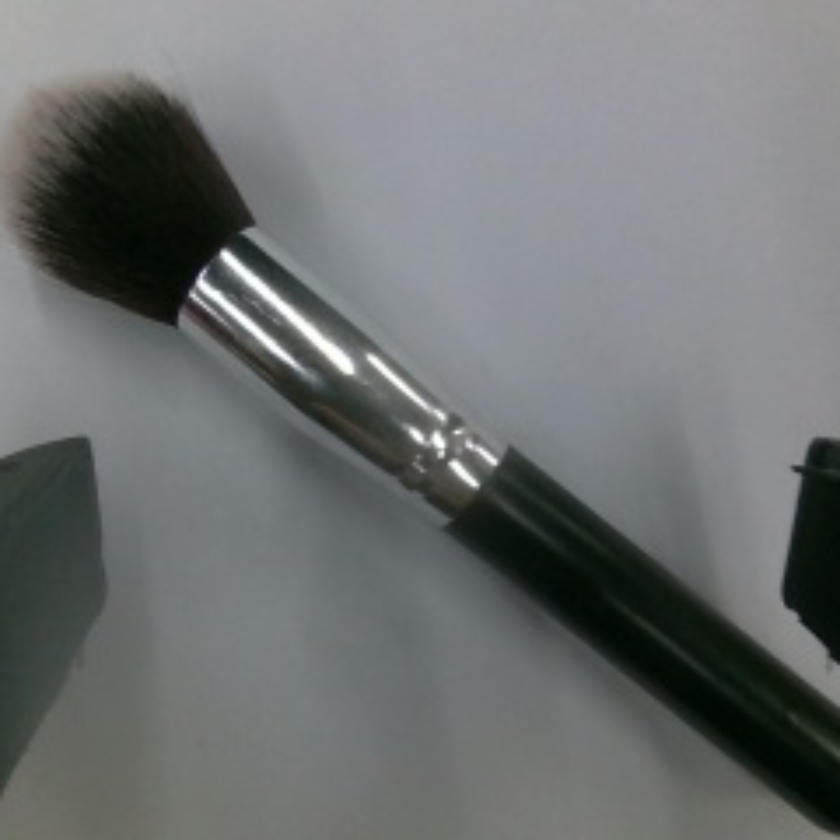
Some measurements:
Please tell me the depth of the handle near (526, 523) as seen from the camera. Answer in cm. Around 11.0 cm
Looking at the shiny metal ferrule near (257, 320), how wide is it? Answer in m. Around 0.016 m
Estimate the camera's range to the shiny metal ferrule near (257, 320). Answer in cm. Around 10.7 cm
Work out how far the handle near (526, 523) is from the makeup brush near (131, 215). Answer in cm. Around 6.9 cm
